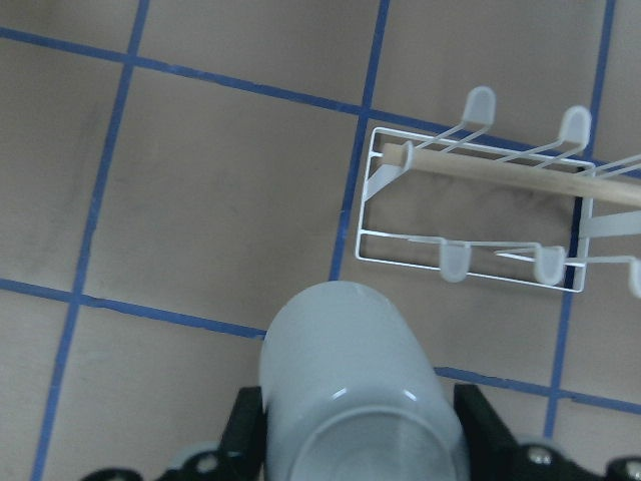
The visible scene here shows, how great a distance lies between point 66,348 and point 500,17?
542 mm

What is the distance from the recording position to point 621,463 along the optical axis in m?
0.102

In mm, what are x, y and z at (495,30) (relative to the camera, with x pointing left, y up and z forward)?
(-178, 216, 478)

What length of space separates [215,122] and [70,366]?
0.271 meters

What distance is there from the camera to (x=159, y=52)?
45.8 centimetres

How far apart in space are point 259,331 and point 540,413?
29.0cm

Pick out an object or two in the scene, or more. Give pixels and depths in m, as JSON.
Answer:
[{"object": "wooden dowel", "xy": [502, 171], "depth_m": 0.293}]

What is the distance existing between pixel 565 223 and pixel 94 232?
466 mm

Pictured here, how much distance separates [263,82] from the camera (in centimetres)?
46.2

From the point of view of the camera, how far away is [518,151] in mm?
471

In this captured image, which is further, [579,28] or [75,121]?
[579,28]

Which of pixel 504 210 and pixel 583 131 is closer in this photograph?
pixel 583 131

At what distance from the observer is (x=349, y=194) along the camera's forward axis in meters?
0.461

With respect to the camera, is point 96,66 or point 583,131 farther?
point 96,66

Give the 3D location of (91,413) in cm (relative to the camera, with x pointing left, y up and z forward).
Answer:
(21.9, -16.4, 44.0)

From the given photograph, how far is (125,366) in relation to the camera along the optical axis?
0.443 meters

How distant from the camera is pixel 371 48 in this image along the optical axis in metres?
0.470

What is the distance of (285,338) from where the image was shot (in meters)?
0.171
